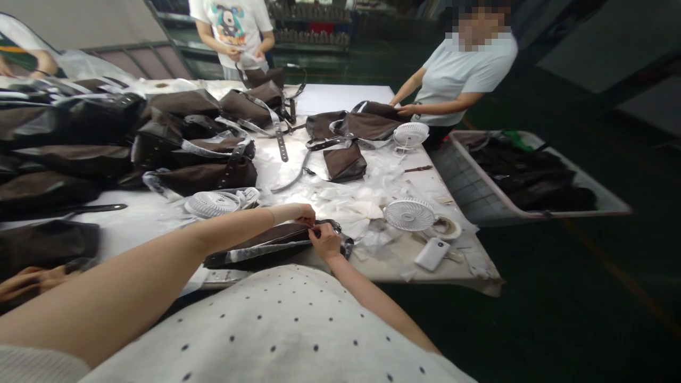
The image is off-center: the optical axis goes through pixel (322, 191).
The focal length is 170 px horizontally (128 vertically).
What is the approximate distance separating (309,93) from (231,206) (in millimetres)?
1390

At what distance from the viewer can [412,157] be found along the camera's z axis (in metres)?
0.98

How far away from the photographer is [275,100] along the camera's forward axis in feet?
3.40

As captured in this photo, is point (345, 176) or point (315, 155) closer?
point (345, 176)

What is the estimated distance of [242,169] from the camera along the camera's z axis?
719mm

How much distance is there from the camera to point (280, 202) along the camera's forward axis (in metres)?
0.75

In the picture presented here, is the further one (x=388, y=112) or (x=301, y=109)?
(x=301, y=109)

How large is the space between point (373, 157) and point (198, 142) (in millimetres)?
816

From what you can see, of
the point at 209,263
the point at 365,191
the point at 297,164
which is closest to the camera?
the point at 209,263

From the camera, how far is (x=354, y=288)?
1.154ft

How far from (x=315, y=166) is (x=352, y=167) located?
0.22 meters

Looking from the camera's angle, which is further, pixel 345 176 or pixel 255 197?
pixel 345 176

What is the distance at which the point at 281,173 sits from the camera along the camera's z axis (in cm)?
87.9

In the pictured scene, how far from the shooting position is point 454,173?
1324 millimetres

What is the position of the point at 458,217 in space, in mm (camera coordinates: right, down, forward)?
(585, 149, 733)

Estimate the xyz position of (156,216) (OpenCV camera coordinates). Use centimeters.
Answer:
(-65.9, 12.9, 67.8)

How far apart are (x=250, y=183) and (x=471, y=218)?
1.46m

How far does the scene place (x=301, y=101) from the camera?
131.3 cm

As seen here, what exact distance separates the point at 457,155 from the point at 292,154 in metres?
1.25

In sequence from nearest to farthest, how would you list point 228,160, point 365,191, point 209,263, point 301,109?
1. point 209,263
2. point 228,160
3. point 365,191
4. point 301,109

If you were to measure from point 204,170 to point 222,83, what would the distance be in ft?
4.19

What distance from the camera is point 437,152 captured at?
1.58 meters

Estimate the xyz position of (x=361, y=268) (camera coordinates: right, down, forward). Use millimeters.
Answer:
(146, 377, 628)
